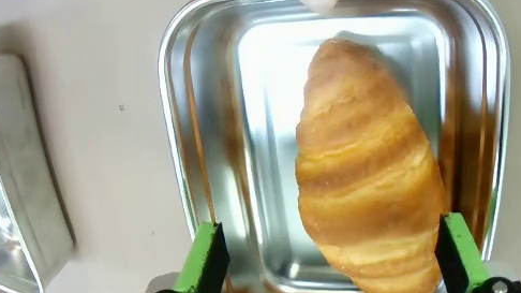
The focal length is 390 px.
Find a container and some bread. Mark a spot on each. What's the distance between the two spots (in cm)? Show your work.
Container: pixel (198, 179), depth ~ 16.0 cm
Bread: pixel (368, 171), depth ~ 13.9 cm
Offset in the image plane ~ 6.9 cm
Depth offset = 16.0 - 13.9 = 2.1 cm
Straight-line distance = sqrt(offset in the image plane**2 + depth offset**2) = sqrt(6.9**2 + 2.1**2) = 7.2 cm
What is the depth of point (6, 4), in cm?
19.8
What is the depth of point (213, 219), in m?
0.17
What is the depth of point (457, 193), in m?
0.17
